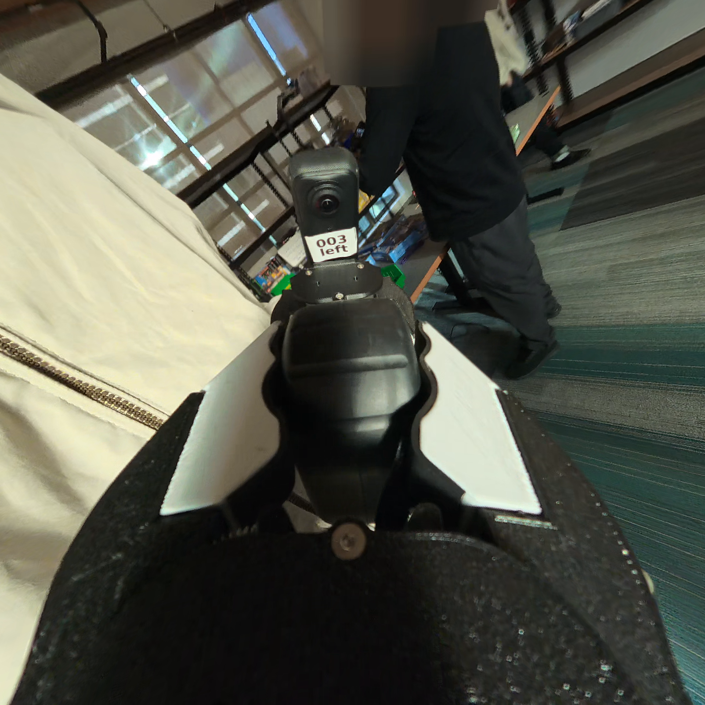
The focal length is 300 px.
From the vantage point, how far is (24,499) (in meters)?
0.150

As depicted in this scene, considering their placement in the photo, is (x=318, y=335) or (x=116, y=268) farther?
(x=116, y=268)

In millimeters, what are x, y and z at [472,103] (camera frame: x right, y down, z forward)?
(363, -754, 896)

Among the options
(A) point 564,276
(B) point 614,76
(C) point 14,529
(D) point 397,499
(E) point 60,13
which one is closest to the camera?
(D) point 397,499

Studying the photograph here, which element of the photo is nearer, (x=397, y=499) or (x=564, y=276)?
(x=397, y=499)

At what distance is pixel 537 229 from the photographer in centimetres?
222.0

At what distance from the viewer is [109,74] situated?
7.755 feet

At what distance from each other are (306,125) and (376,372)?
456.1 cm

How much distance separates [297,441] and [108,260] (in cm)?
18.6

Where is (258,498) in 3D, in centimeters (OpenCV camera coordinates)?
(-2.1, 3.3, 6.7)

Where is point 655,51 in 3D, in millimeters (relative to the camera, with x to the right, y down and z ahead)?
(2772, -2749, 2702)

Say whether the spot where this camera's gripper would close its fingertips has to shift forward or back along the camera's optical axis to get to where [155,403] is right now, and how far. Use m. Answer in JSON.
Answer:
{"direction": "forward", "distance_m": 0.071}

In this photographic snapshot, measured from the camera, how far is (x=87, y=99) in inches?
94.82

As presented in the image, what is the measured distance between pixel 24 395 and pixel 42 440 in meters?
0.029

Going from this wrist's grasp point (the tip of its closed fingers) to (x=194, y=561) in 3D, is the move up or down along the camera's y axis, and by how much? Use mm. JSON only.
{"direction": "down", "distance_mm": 50}

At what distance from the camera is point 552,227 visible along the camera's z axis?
2.128 m

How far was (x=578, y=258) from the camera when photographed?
1777 millimetres

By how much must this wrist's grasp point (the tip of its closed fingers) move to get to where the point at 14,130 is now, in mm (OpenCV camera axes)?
(-193, -112, 17)

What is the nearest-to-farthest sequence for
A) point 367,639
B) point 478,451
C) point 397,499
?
point 367,639 → point 478,451 → point 397,499

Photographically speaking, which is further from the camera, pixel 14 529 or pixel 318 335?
pixel 14 529

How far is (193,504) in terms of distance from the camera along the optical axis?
6.1 centimetres

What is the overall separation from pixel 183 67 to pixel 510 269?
3638 mm

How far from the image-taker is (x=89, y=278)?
0.180 meters

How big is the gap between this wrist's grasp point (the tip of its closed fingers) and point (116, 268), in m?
0.162

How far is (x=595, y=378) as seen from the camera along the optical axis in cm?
125.9

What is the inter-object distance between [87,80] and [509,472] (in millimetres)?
3701

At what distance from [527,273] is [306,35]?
4.251 m
